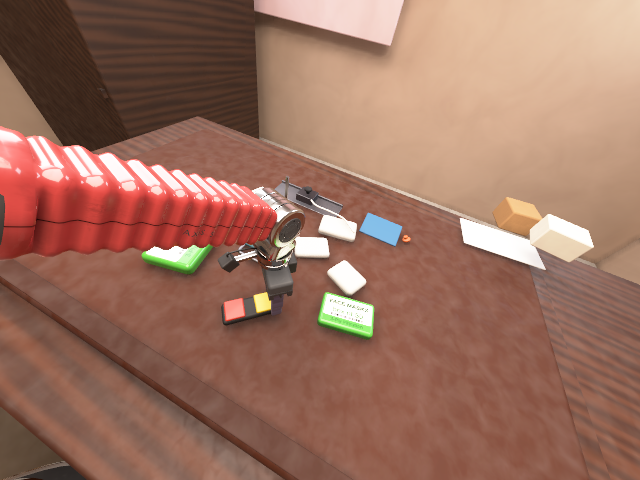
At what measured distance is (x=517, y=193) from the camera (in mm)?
2079

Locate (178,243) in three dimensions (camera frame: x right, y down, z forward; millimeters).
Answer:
(-140, 3, 223)

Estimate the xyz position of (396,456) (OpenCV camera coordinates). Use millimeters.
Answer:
(144, 407, 424)

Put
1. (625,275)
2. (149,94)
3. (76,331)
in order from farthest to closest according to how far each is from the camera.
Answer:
(625,275)
(149,94)
(76,331)

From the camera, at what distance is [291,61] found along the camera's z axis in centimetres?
217.9

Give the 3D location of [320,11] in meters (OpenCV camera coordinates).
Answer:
(0.004, -1.750, 1.725)

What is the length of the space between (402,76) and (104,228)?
2367mm

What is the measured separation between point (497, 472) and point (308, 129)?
8.998 ft

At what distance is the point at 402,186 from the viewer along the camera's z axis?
249.6 cm

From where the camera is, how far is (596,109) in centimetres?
156.7

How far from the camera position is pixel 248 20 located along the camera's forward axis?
177.2 cm

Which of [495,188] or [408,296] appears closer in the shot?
[408,296]

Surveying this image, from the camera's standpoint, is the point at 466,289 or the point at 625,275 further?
the point at 625,275

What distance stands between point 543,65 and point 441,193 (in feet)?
3.657

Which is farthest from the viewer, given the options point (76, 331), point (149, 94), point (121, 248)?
point (149, 94)

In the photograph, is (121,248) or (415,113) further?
(415,113)

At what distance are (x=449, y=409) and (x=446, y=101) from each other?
2.203 metres

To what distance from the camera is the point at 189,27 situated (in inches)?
55.45

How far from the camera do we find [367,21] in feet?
5.413

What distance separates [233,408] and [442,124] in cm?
240.6

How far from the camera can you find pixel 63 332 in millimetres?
512

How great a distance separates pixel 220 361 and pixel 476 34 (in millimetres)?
2415

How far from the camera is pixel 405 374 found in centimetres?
52.3
